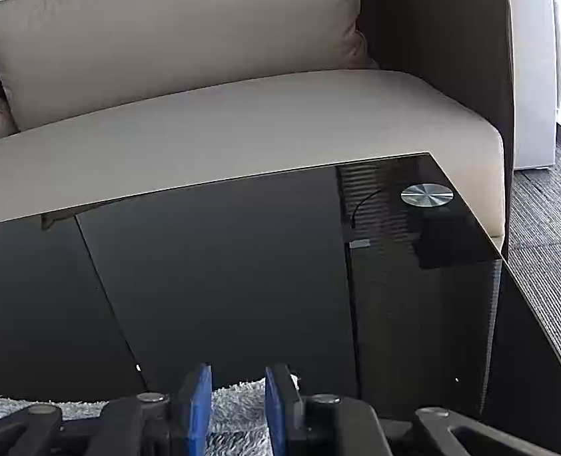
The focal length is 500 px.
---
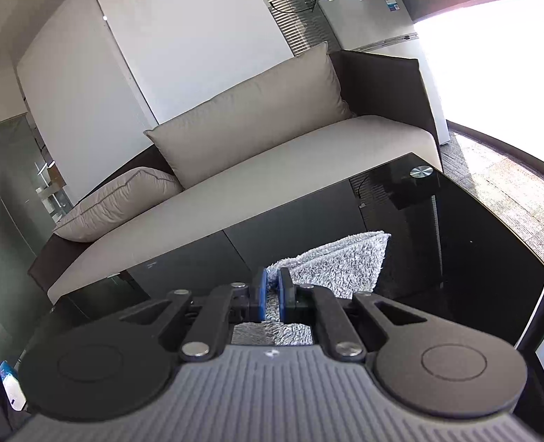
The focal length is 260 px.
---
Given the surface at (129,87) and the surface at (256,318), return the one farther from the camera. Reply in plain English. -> the surface at (129,87)
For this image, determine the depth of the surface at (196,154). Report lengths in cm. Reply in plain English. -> It's about 118.9 centimeters away.
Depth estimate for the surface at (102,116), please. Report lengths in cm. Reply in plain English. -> It's about 140.4 centimeters away.
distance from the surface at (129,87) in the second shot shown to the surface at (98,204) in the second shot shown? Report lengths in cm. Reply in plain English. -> Roughly 77.0 centimeters.
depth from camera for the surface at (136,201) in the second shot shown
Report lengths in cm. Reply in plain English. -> I'd estimate 120.7 centimeters.
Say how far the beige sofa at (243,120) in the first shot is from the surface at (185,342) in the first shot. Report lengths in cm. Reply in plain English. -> Roughly 55.9 centimeters in a straight line.
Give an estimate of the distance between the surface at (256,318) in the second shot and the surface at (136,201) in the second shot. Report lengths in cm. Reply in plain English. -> Around 131.7 centimeters, point to point.
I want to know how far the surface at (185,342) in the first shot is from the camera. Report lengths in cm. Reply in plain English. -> That's 24.8 centimeters.
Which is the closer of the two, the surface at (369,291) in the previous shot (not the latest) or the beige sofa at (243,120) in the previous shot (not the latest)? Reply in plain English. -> Closer: the surface at (369,291) in the previous shot (not the latest)
